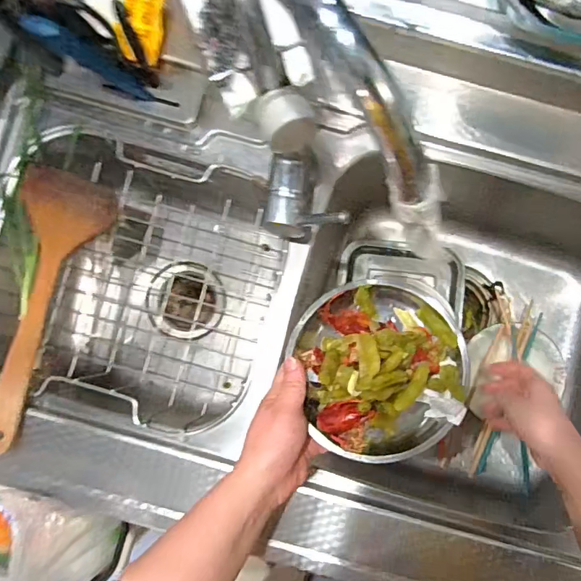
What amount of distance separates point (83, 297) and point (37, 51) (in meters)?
0.31

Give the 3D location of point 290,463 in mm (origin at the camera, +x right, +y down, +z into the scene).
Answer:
(2, 146, 374)

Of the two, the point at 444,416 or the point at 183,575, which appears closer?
the point at 183,575

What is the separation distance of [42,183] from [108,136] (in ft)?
0.31

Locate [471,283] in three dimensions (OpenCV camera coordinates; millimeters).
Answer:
(287, -5, 702)

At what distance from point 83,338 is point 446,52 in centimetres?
61.7

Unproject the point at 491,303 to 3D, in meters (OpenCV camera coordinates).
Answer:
(0.318, 0.025, 0.692)

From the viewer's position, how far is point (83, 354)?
759 millimetres

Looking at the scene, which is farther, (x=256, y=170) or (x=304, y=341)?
(x=256, y=170)

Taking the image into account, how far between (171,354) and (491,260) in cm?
51.1

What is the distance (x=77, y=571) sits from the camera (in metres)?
0.51

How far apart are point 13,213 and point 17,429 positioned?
25.2cm

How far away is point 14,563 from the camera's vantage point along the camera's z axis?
434 mm

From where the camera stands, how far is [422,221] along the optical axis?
293mm

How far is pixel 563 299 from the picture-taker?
0.66 metres

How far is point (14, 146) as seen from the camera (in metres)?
0.66

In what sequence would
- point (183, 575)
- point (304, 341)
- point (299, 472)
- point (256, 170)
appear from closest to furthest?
point (183, 575) < point (299, 472) < point (304, 341) < point (256, 170)

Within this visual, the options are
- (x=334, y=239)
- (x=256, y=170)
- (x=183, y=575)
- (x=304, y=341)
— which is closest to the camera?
(x=183, y=575)

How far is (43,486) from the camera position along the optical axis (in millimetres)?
547

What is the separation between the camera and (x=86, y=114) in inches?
25.98

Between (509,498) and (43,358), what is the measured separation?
0.65 meters

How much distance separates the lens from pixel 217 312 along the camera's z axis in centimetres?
74.5

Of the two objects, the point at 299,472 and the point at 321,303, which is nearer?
the point at 299,472
